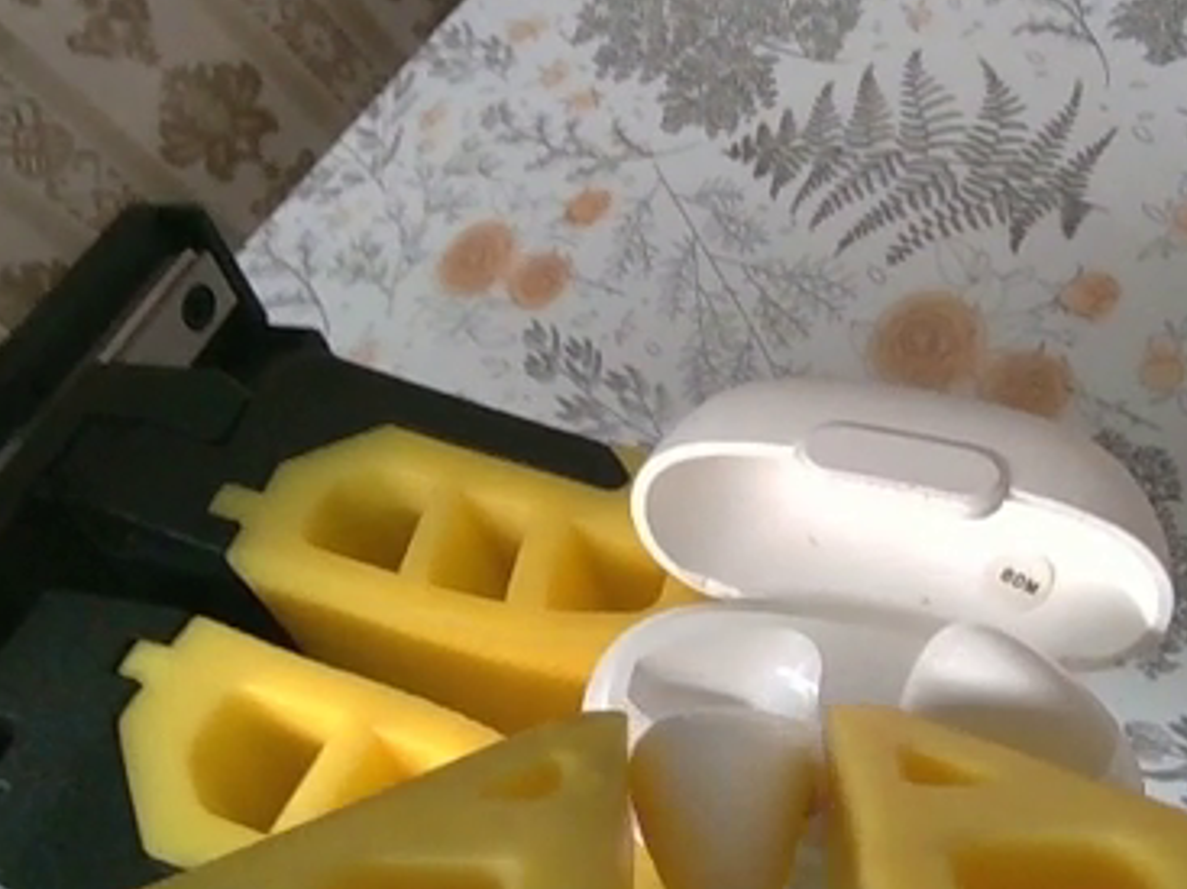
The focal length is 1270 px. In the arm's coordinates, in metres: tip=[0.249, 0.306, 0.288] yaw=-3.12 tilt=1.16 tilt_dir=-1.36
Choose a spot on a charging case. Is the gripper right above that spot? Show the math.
Charging case: pixel (939, 557)
Spot straight below the gripper: (730, 770)
Error right in the image ≈ 0.015 m
Error up in the image ≈ 0.018 m
Image right, in the arm's axes = (cos(yaw), sin(yaw)) = (cos(-3.12), sin(-3.12)) = (-1.000, -0.022)
Image up, in the arm's axes = (-sin(yaw), cos(yaw)) = (0.022, -1.000)
Move = error right · image right + error up · image up = 0.015 · (-1.000, -0.022) + 0.018 · (0.022, -1.000) = (-0.015, -0.018) m
New position = tip + move = (0.249, 0.306) + (-0.015, -0.018) = (0.234, 0.288) m
Length of the move = √((-0.015)² + (-0.018)²) = 0.023 m
Lined up (within 0.02 m)? 0.023 ≥ 0.02, so no
